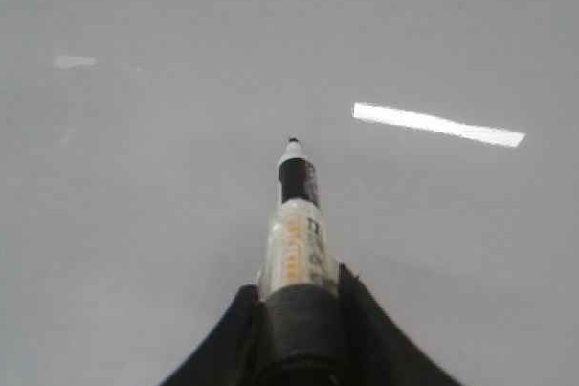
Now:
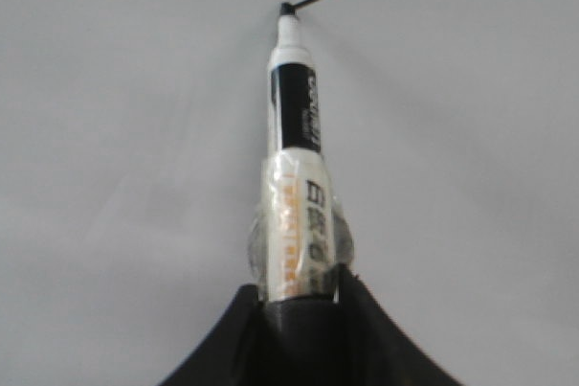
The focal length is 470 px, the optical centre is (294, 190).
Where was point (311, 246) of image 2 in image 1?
moved
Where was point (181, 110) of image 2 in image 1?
hidden
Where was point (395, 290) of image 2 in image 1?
out of view
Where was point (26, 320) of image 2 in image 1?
out of view
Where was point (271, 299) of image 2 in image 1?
on the gripper
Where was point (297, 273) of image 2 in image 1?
moved
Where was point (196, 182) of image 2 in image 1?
hidden
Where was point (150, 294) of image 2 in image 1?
out of view
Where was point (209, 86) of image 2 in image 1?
hidden
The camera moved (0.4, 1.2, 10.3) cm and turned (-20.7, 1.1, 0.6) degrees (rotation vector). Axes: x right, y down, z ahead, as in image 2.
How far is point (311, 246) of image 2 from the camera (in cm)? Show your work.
In image 1: it moved, so can't triangulate
Estimated depth ≈ 11.2 cm
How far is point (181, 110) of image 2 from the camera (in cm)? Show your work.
In image 1: hidden, so can't triangulate
Estimated depth ≈ 19.8 cm
